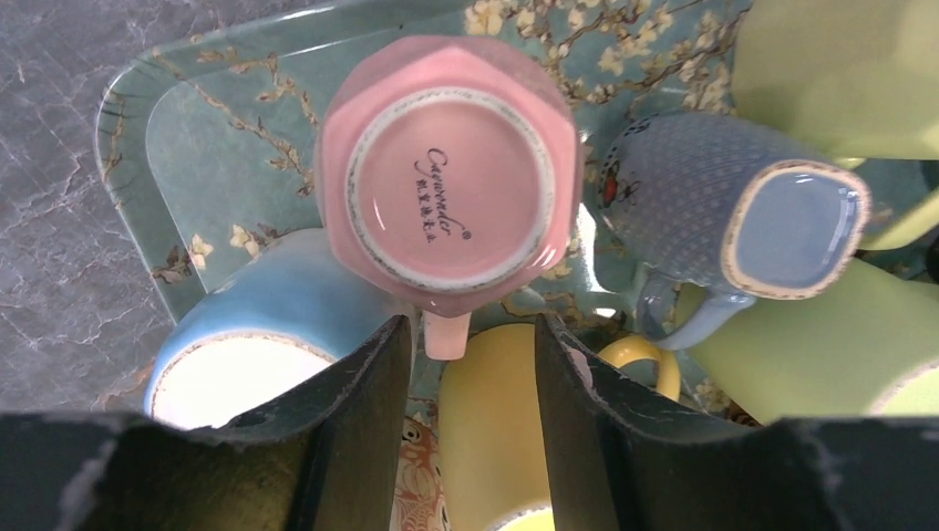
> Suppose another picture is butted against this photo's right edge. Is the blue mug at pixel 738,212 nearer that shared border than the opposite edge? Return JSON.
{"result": "yes"}
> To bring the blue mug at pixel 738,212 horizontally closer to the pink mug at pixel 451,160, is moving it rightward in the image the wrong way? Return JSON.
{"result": "yes"}
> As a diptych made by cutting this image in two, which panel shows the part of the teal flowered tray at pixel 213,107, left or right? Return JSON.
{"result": "left"}
